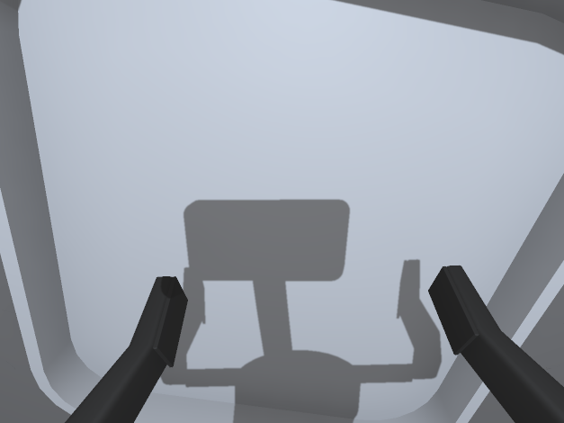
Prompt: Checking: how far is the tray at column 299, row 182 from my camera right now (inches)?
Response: 5.7 inches.

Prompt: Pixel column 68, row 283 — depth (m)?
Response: 0.176 metres.

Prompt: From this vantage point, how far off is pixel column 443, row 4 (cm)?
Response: 11.3 centimetres.

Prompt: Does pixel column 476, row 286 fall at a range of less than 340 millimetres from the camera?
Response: Yes.

